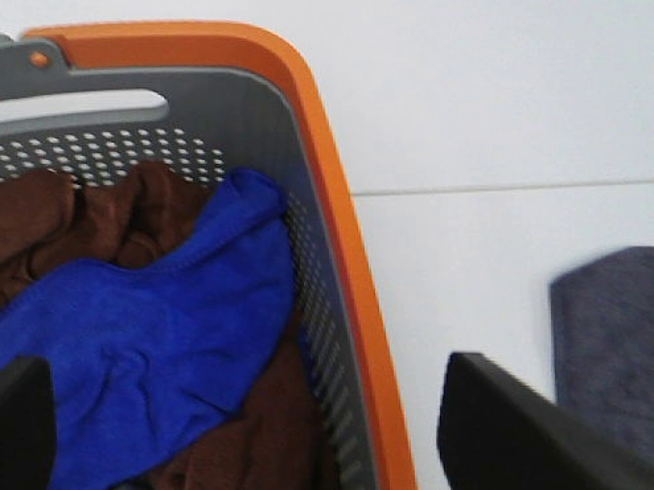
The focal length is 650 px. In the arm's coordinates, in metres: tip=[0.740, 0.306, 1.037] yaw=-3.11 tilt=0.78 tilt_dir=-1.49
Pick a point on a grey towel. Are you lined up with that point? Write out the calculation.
Grey towel: at (612, 301)
Spot straight below the gripper: (253, 475)
Offset right in the image ≈ 0.242 m
Offset up in the image ≈ 0.116 m
Image right, in the arm's axes = (cos(yaw), sin(yaw)) = (cos(-3.11), sin(-3.11)) = (-1.000, -0.032)
Image up, in the arm's axes = (-sin(yaw), cos(yaw)) = (0.032, -1.000)
Move = offset right × image right + offset up × image up = 0.242 × (-1.000, -0.032) + 0.116 × (0.032, -1.000) = (-0.238, -0.124) m
New position = tip + move = (0.740, 0.306) + (-0.238, -0.124) = (0.502, 0.182) m
Length of the move = √((-0.238)² + (-0.124)²) = 0.268 m
Lined up (within 0.02 m)? 0.268 ≥ 0.02, so no
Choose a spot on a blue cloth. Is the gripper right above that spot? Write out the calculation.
Blue cloth: at (157, 350)
Spot straight below the gripper: (253, 475)
Offset right in the image ≈ -0.054 m
Offset up in the image ≈ 0.067 m
Image right, in the arm's axes = (cos(yaw), sin(yaw)) = (cos(-3.11), sin(-3.11)) = (-1.000, -0.032)
Image up, in the arm's axes = (-sin(yaw), cos(yaw)) = (0.032, -1.000)
Move = offset right × image right + offset up × image up = -0.054 × (-1.000, -0.032) + 0.067 × (0.032, -1.000) = (0.056, -0.065) m
New position = tip + move = (0.740, 0.306) + (0.056, -0.065) = (0.796, 0.241) m
Length of the move = √(0.056² + (-0.065)²) = 0.086 m
Lined up (within 0.02 m)? 0.086 ≥ 0.02, so no
